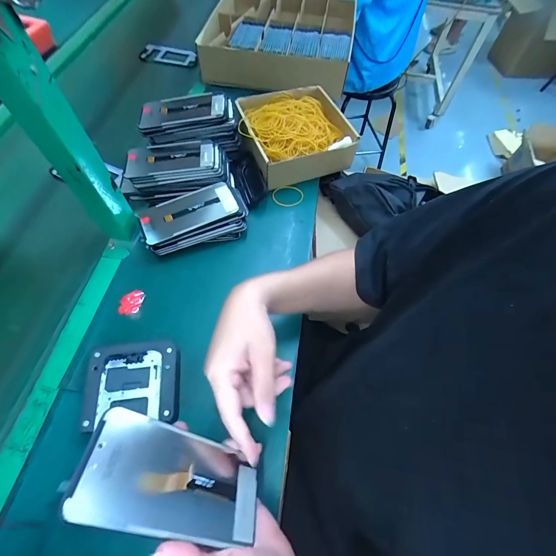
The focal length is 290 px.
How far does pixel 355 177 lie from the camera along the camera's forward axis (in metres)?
0.578

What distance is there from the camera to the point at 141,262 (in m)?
0.490

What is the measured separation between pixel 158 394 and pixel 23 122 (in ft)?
1.122

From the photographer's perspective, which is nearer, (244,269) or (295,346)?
(295,346)

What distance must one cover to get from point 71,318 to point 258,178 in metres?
0.381

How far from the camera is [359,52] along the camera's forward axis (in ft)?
3.421

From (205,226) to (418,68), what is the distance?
7.701 ft

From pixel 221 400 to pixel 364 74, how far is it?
4.406 ft

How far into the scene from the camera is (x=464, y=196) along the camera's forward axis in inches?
12.07

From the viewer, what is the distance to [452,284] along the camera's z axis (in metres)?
0.255

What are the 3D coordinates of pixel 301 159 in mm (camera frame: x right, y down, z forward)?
(43, -214, 533)

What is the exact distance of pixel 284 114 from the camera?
22.36 inches

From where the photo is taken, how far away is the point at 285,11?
863 mm

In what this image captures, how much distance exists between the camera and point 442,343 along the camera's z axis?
0.248 m

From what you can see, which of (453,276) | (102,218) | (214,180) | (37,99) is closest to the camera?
(453,276)

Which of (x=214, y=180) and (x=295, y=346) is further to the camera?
(x=214, y=180)

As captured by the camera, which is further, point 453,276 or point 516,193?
point 453,276

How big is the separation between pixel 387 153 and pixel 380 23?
3.762ft

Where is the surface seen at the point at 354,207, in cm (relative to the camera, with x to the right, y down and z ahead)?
(14.9, -13.8, 57.4)

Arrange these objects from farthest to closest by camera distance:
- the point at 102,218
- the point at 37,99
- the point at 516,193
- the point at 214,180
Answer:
the point at 214,180 > the point at 102,218 > the point at 37,99 > the point at 516,193

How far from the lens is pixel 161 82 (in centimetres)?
85.6

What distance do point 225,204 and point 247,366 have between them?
29.2cm

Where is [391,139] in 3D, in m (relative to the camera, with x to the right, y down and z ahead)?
(0.784, -0.960, 2.043)
